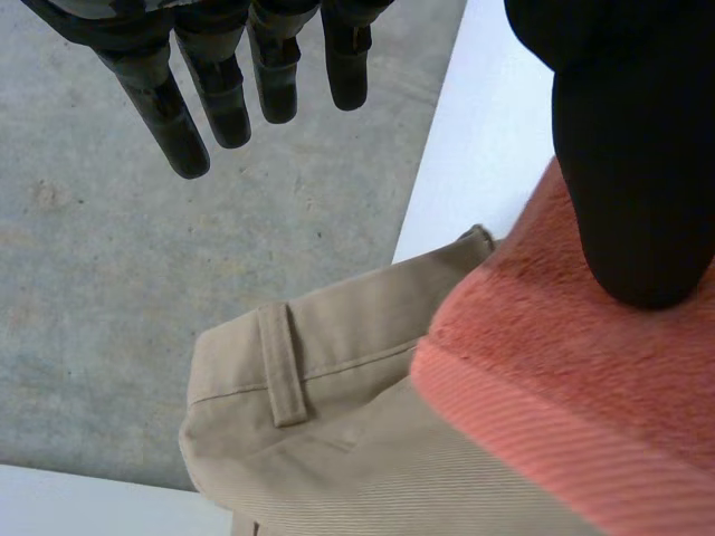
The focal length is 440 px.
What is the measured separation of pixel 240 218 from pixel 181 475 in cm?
34.0

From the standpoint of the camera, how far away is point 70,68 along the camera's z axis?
0.478 m

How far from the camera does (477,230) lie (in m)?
0.210

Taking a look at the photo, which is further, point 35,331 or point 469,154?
point 35,331

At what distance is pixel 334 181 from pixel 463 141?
0.179m

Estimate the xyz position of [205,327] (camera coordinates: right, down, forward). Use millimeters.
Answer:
(-190, 69, 542)

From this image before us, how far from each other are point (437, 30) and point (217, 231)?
372 mm

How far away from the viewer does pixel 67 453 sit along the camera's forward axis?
20.93 inches

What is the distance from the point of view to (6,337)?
19.73 inches

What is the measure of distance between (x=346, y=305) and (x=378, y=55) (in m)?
0.449

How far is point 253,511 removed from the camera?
13.9 centimetres

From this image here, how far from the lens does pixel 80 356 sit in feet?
1.705

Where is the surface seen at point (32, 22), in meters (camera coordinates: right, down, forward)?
(-0.348, -0.267, 0.466)

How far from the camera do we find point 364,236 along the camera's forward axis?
56.5 cm

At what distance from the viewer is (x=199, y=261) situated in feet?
1.741

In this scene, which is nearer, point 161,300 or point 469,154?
point 469,154

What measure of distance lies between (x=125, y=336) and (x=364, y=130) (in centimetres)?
38.6

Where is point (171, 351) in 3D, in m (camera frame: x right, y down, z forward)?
(-0.231, 0.098, 0.539)

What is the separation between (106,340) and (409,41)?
52.0cm

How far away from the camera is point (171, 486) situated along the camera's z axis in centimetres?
56.0
